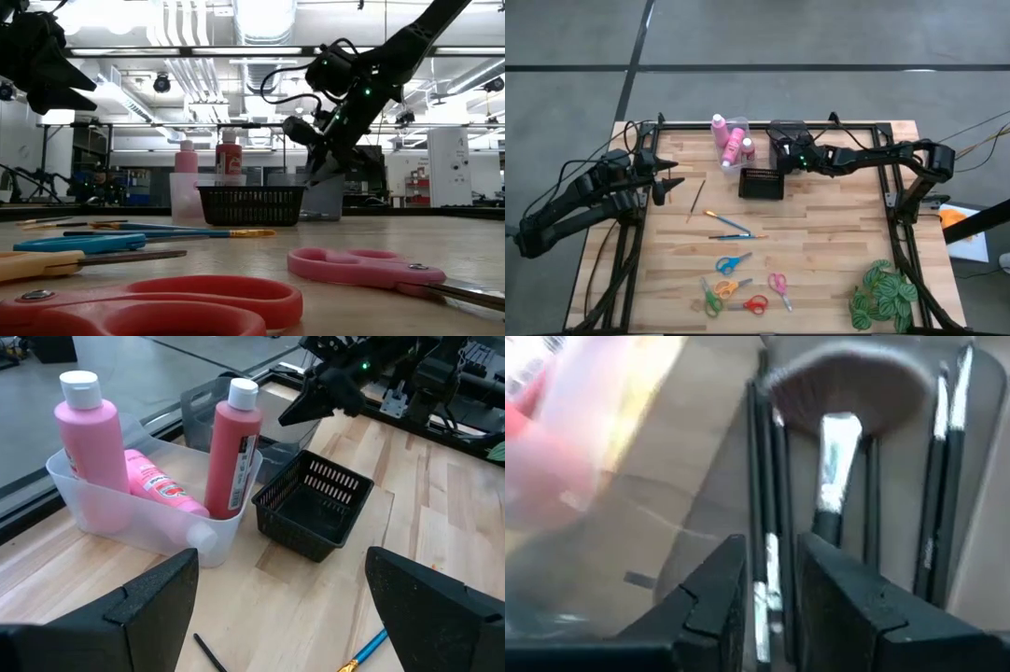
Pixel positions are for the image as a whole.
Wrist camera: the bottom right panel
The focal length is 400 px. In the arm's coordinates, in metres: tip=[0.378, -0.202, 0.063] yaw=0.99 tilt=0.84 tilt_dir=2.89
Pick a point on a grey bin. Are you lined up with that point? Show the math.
Grey bin: at (989, 502)
Where the gripper would land, going straight down: (822, 596)
Gap right in the picture ≈ 0.072 m
Gap up in the picture ≈ 0.035 m
Picture right, in the arm's axes = (cos(yaw), sin(yaw)) = (cos(0.99), sin(0.99)) = (0.549, 0.836)
Picture up, in the arm's axes = (-sin(yaw), cos(yaw)) = (-0.836, 0.549)
Move = gap right * picture right + gap up * picture up = 0.072 * (0.549, 0.836) + 0.035 * (-0.836, 0.549) = (0.010, 0.079) m
New position = tip + move = (0.378, -0.202) + (0.010, 0.079) = (0.388, -0.123) m
Length of the move = sqrt(0.010^2 + 0.079^2) = 0.080 m
Lined up (within 0.02 m)? 0.080 >= 0.02, so no
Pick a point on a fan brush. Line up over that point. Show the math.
Fan brush: at (842, 405)
Where the gripper would land, going straight down: (822, 596)
Gap right in the picture ≈ 0.018 m
Gap up in the picture ≈ 0.088 m
Picture right, in the arm's axes = (cos(yaw), sin(yaw)) = (cos(0.99), sin(0.99)) = (0.549, 0.836)
Picture up, in the arm's axes = (-sin(yaw), cos(yaw)) = (-0.836, 0.549)
Move = gap right * picture right + gap up * picture up = 0.018 * (0.549, 0.836) + 0.088 * (-0.836, 0.549) = (-0.064, 0.063) m
New position = tip + move = (0.378, -0.202) + (-0.064, 0.063) = (0.314, -0.139) m
Length of the move = sqrt((-0.064)^2 + 0.063^2) = 0.090 m
Lined up before moving (within 0.02 m)? 0.090 >= 0.02, so no
